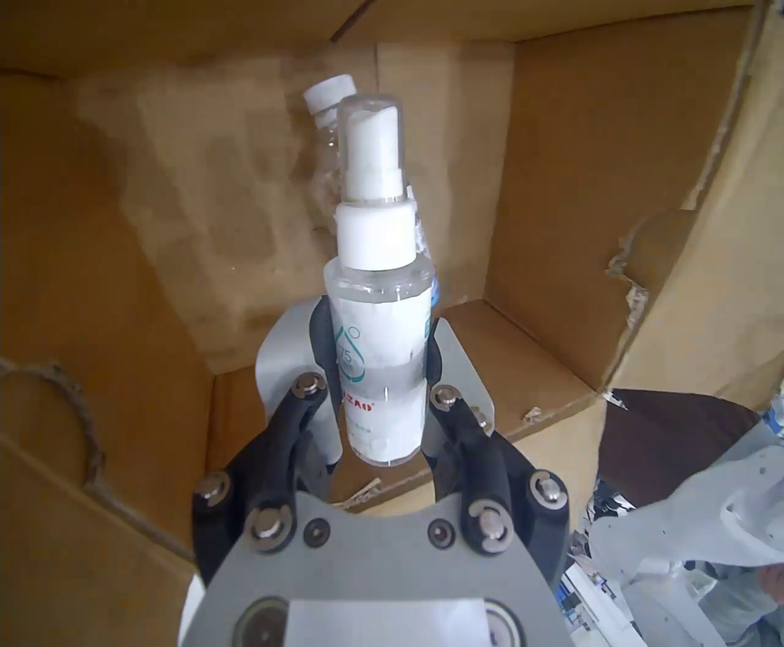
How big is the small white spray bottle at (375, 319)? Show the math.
True size ≈ 14.2 cm
Endpoints: (368, 461), (388, 97)
Size in pixels = √((388 − 368)² + (461 − 97)²) = 365 px
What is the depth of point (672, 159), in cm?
14.0
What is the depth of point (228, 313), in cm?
23.9
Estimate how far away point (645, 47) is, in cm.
13.1
